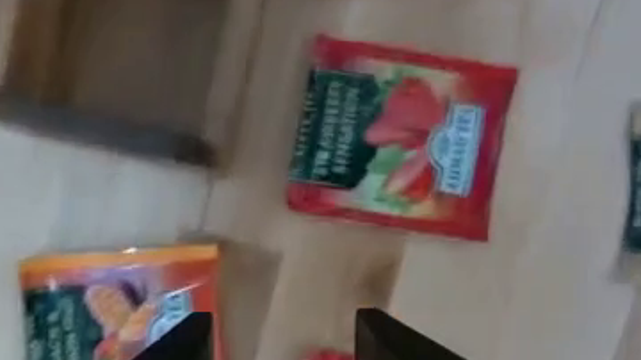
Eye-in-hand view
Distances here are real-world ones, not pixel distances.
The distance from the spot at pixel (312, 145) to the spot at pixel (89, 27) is 9 centimetres.
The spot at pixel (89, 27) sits 21 centimetres from the camera.
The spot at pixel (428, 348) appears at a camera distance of 9 centimetres.
